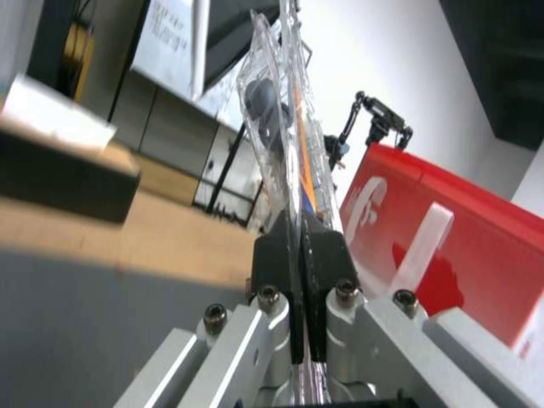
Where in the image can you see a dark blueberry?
[262, 96]

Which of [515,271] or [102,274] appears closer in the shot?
[515,271]

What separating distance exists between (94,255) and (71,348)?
0.133m

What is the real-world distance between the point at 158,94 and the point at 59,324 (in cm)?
225.8

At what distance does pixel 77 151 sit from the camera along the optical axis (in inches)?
15.19

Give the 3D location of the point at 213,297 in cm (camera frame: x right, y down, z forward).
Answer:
(-9.2, 11.0, 44.2)

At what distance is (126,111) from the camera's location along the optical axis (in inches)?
86.92

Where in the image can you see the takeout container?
(278, 114)

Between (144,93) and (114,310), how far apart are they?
87.58 inches

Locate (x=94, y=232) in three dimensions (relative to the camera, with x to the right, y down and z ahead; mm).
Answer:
(-262, 30, 407)

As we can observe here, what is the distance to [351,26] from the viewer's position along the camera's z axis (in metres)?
2.570

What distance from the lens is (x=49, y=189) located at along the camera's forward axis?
0.388 metres

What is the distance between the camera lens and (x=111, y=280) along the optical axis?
0.352m

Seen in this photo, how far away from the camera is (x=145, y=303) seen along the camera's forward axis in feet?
1.164

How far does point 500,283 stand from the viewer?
10.38 inches

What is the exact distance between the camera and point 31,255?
31.5 centimetres

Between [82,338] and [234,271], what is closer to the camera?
[82,338]

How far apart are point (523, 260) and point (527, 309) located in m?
0.034

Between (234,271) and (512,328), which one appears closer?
(512,328)
